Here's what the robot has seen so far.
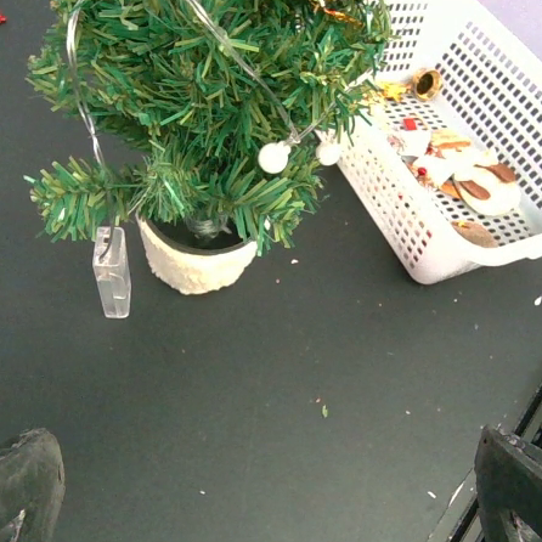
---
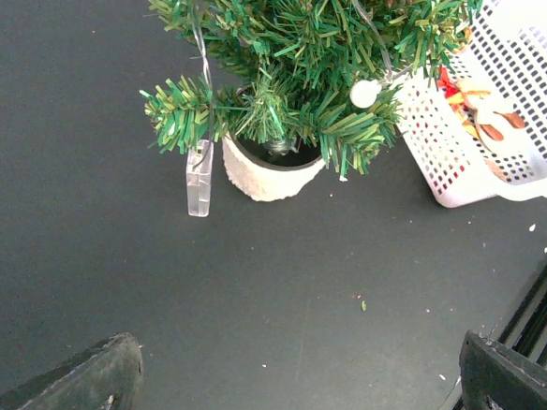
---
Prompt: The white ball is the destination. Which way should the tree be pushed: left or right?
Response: right

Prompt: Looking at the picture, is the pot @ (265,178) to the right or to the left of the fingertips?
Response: left

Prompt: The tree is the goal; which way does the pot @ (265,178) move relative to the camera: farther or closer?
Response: closer

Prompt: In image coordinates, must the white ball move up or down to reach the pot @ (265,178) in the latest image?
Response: down

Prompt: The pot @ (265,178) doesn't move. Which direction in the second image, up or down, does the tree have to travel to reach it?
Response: down

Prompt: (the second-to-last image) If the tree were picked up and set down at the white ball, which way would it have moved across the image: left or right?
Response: right

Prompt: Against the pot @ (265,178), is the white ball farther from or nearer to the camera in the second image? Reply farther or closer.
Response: closer

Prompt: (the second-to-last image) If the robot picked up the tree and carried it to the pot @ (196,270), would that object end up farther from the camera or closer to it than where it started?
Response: farther

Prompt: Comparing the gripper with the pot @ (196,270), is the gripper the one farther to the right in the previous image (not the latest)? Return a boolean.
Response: True

